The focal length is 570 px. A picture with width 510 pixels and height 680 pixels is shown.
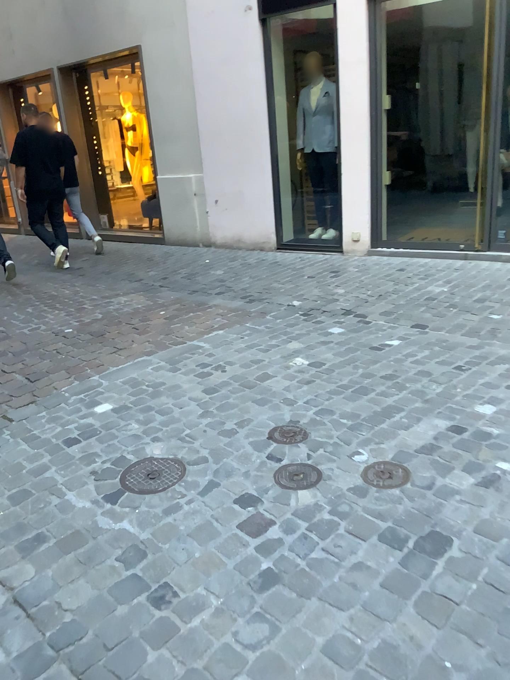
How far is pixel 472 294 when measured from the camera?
425cm

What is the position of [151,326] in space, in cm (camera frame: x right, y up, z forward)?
(-72, 4, 400)

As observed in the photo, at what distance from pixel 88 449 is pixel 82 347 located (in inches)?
54.0

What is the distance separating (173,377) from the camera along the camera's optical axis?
3109 mm

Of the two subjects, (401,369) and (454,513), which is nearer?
(454,513)

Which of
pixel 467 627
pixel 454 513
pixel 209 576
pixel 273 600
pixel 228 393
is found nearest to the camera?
pixel 467 627

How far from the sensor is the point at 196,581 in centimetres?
166

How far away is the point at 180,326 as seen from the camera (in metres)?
3.95

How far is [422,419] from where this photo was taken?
2.44m

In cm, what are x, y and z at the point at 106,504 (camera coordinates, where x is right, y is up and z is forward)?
(-53, -62, 205)

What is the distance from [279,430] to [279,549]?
75cm

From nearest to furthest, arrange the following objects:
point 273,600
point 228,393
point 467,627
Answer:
point 467,627 → point 273,600 → point 228,393

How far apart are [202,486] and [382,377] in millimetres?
1219

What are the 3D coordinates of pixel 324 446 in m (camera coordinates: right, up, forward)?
(0.29, -0.46, 2.30)

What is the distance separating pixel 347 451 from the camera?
7.37 ft

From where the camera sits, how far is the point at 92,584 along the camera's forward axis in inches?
66.9

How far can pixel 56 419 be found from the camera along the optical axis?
8.96 ft

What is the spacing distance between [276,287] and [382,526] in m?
3.25

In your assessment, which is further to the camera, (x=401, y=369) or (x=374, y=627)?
(x=401, y=369)

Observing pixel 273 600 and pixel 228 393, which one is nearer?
pixel 273 600

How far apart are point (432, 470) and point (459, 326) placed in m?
1.74

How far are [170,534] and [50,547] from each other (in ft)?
1.30

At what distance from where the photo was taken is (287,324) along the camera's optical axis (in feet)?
12.7
